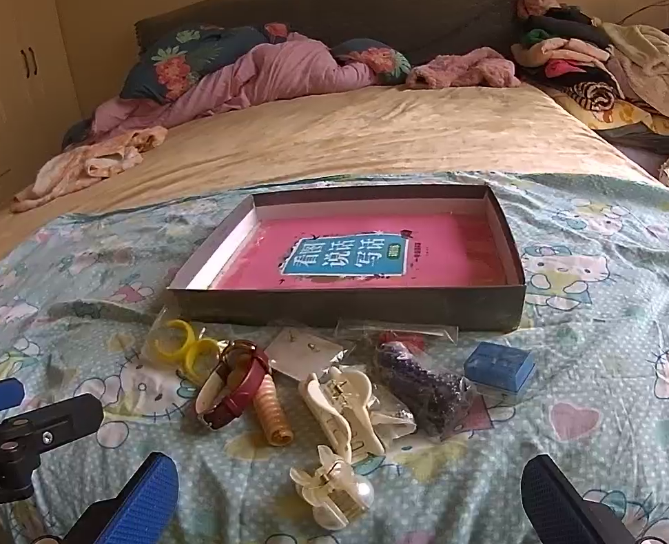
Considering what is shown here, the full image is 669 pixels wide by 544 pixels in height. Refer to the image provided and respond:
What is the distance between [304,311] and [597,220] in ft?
1.294

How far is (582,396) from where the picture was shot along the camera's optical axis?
241 mm

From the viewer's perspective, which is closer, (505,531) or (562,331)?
(505,531)

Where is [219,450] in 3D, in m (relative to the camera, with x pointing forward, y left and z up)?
(0.260, 0.079, -0.118)

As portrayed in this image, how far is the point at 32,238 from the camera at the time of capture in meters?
0.675

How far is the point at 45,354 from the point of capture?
0.376 meters

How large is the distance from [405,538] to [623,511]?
0.132 metres

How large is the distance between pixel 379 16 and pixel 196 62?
3.189 feet

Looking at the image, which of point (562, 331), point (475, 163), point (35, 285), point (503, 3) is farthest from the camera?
point (503, 3)

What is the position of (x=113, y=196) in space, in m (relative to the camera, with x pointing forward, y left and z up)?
(0.850, 0.492, 0.186)

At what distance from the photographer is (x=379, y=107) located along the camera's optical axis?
1.183m

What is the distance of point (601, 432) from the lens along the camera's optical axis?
21.6 centimetres

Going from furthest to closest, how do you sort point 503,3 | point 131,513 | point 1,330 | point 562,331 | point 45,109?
1. point 45,109
2. point 503,3
3. point 1,330
4. point 562,331
5. point 131,513

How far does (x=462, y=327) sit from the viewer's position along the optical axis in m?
0.321

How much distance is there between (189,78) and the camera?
1.471 m

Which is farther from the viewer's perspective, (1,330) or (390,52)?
(390,52)

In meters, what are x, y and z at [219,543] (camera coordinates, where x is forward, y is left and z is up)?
(0.214, 0.073, -0.163)

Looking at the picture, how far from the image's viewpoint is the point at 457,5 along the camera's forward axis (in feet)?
5.796

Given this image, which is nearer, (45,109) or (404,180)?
(404,180)

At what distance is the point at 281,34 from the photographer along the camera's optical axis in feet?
5.939

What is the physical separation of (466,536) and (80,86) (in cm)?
332.6

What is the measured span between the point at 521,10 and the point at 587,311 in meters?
2.047

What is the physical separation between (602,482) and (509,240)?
23.6cm
